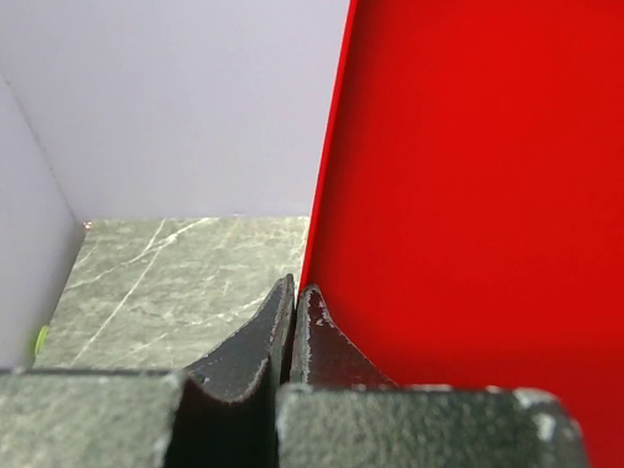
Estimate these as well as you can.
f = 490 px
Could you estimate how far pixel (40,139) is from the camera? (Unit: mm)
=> Maybe 667 millimeters.
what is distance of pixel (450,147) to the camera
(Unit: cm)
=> Around 13.8 centimeters.
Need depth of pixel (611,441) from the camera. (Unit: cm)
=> That's 16.3 centimeters.
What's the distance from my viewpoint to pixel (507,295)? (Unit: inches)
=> 6.1 inches from the camera.
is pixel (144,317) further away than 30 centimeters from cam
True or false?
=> true
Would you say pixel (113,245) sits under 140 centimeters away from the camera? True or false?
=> true
